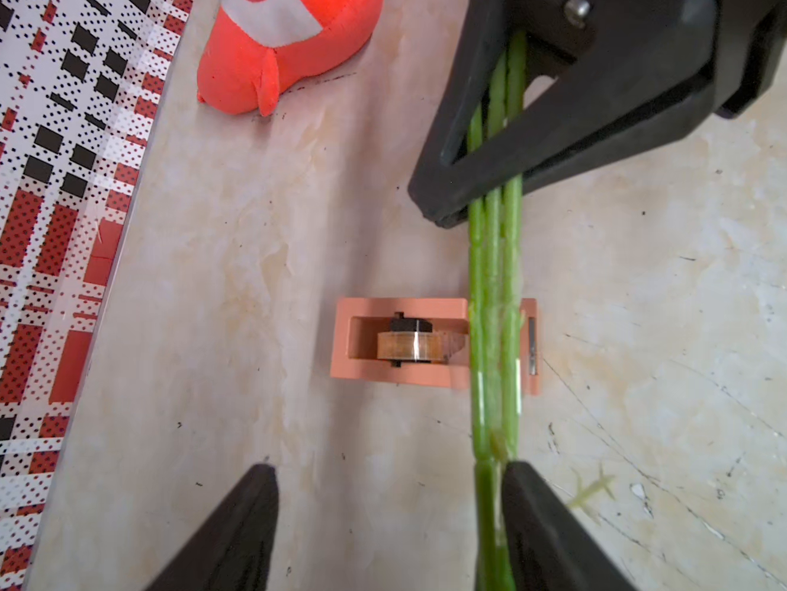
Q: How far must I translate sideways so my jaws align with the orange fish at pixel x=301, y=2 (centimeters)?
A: Probably 6.0 centimeters to the left.
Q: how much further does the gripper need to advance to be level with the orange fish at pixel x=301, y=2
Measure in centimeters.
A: Looks like 25.6 centimeters.
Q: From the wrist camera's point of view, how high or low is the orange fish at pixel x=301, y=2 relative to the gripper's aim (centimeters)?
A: Should be 11.0 centimeters up.
